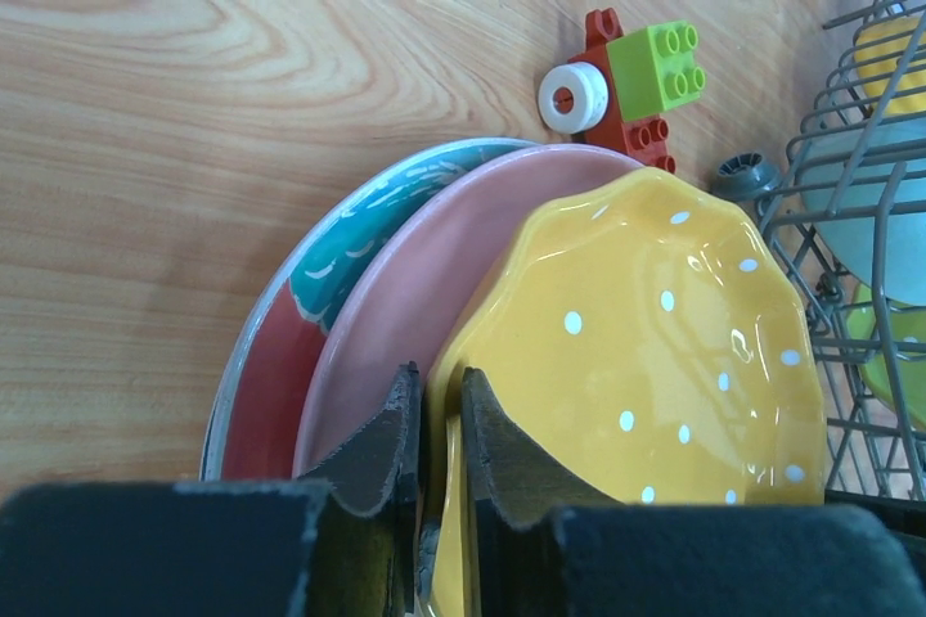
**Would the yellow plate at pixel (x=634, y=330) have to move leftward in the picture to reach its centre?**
Yes

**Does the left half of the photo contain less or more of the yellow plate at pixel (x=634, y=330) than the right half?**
Less

